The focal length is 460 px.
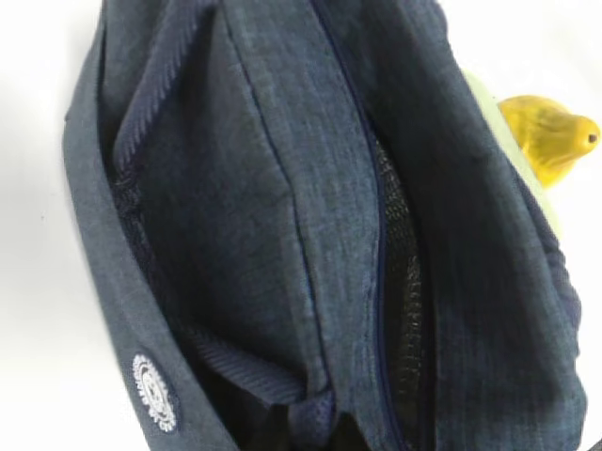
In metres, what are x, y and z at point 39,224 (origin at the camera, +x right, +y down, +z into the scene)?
(-0.155, 0.008, 0.278)

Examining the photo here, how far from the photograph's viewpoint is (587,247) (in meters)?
0.39

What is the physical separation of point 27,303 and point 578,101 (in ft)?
1.49

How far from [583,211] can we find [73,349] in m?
0.40

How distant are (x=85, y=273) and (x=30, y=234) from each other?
39mm

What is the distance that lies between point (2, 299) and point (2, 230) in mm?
40

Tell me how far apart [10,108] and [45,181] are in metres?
0.05

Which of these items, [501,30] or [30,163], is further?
[501,30]

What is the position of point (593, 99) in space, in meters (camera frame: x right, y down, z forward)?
(0.261, -0.100, 0.418)

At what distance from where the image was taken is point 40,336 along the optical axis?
27.1cm

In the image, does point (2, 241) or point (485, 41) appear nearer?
point (2, 241)

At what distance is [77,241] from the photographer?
0.28m

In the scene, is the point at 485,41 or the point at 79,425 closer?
the point at 79,425

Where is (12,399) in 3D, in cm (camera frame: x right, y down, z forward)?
(-16.3, 10.7, 26.3)

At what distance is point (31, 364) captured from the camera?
0.879 feet

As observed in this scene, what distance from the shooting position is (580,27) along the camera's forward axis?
0.43m

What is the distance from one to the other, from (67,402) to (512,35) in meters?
0.43

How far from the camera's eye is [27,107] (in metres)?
0.29

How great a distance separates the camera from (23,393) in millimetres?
265

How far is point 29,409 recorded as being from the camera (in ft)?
0.87

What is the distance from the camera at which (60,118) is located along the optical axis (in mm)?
290
